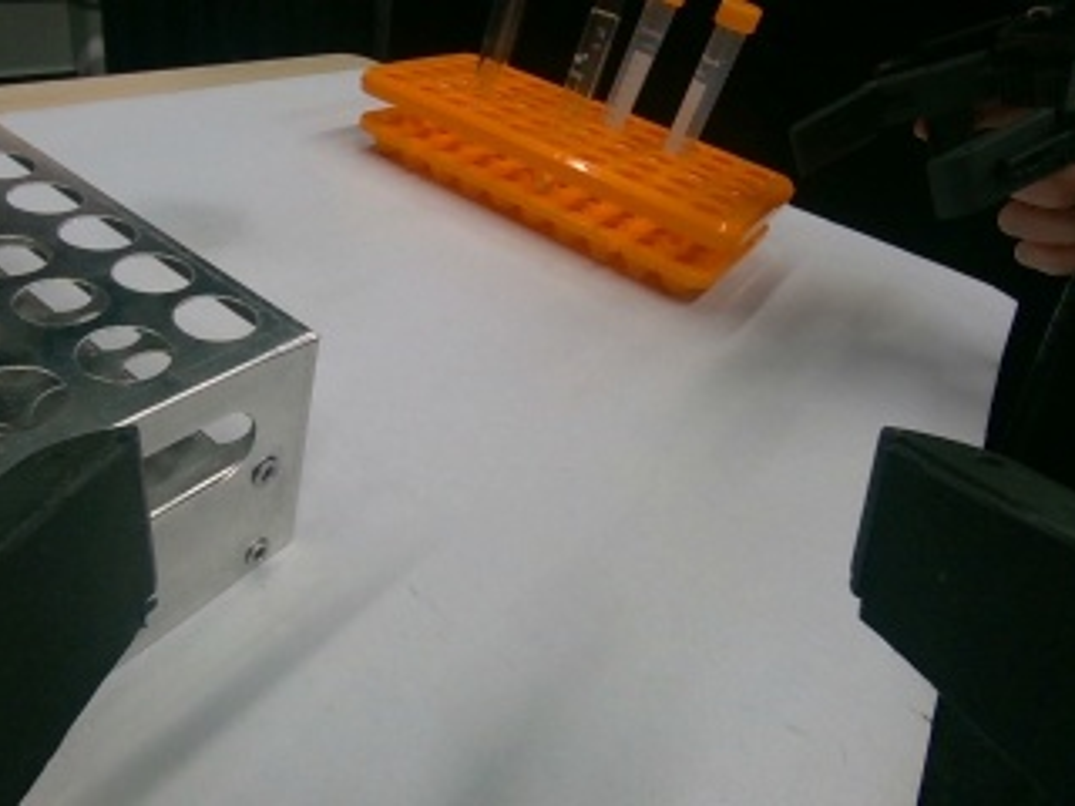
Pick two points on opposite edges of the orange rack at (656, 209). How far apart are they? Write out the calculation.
True size ≈ 24.1 cm
Opposite edges: (365, 82), (752, 245)
Size in the image = √((752 − 365)² + (245 − 82)²) = 420 px
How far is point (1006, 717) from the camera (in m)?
0.07
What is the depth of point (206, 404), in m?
0.15
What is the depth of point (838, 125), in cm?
34.4
